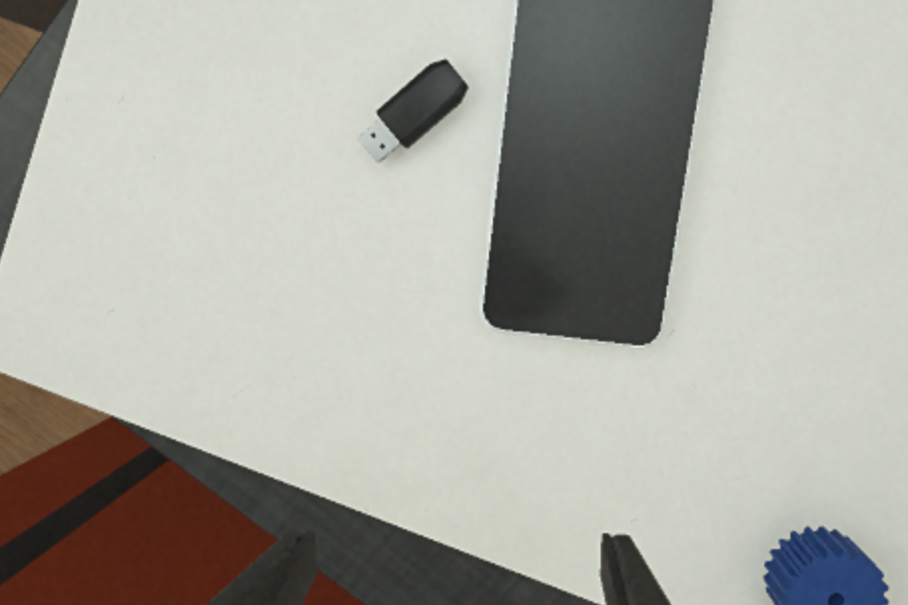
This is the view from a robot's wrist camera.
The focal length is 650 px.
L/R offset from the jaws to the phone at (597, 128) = right: 4.1 cm
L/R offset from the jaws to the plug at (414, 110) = left: 2.9 cm
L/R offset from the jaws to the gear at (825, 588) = right: 13.7 cm
